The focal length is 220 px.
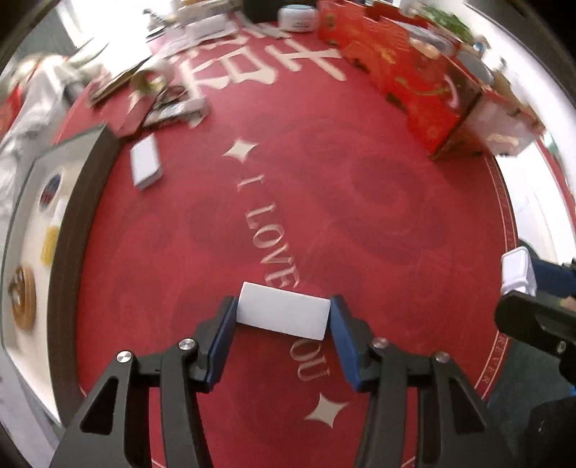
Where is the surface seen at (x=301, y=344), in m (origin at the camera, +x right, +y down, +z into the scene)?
(0.011, 0.059, 0.122)

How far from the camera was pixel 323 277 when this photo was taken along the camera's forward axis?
0.13 meters

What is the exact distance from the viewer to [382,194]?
0.15 m

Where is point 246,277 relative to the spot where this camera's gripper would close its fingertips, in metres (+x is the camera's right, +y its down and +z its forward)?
(-0.022, -0.015, 0.004)

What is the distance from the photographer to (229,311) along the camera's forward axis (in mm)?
100

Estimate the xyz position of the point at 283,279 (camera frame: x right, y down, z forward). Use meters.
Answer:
(0.000, 0.021, 0.133)

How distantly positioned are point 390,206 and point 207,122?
0.17 metres

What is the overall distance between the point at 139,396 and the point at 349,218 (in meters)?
0.15

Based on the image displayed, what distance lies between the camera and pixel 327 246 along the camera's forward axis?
13.9 centimetres

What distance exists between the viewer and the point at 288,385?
11.5 centimetres

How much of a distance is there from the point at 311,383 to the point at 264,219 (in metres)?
0.11

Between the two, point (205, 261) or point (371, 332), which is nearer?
point (371, 332)

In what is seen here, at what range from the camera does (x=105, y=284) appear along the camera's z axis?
13.2 cm

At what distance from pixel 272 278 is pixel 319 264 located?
0.03m

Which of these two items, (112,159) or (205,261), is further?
(112,159)

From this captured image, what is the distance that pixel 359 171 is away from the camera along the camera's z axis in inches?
6.10

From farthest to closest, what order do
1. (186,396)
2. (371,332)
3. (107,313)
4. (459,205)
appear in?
(459,205)
(107,313)
(371,332)
(186,396)

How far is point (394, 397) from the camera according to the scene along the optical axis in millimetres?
48

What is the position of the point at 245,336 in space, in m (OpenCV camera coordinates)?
(-0.022, 0.054, 0.124)

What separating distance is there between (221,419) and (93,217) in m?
0.20

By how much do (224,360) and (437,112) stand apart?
23.2 cm

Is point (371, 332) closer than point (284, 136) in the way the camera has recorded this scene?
Yes

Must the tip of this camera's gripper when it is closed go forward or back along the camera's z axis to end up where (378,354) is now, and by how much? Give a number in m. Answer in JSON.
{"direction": "back", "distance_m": 0.062}

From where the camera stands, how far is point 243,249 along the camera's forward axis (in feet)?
0.46

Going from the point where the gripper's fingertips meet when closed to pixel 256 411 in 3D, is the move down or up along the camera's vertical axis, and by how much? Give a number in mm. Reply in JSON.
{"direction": "down", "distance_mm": 70}

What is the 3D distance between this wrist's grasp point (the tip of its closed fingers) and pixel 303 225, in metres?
0.05

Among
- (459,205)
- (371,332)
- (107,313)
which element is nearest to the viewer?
(371,332)
